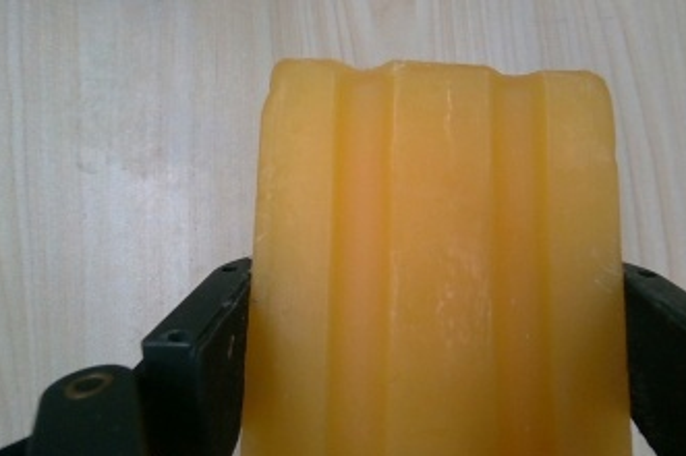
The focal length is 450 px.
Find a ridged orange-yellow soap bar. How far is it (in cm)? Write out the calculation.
Pixel: (436, 374)
Opposite edges: (253, 278), (620, 278)
Span in pixels = 620 - 253 = 367 px
Real span ≈ 6.8 cm
Distance = focal length × real span / span in pixels = 450 × 6.8 / 367 = 8.3 cm
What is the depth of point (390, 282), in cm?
7.9
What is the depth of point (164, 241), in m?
0.193
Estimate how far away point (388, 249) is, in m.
0.080
